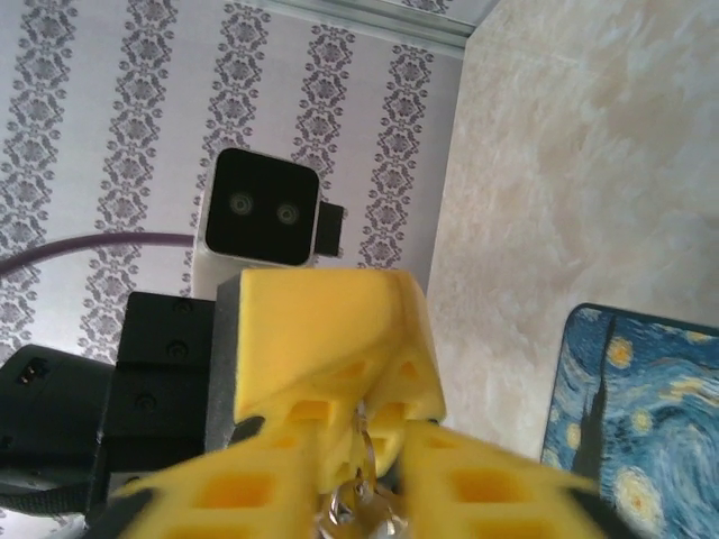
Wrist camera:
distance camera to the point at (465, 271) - 21.3 in
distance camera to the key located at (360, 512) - 3.6 in
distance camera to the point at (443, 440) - 3.1 in
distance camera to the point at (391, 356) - 3.4 in
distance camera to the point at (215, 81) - 26.4 in
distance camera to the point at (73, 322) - 26.0 in
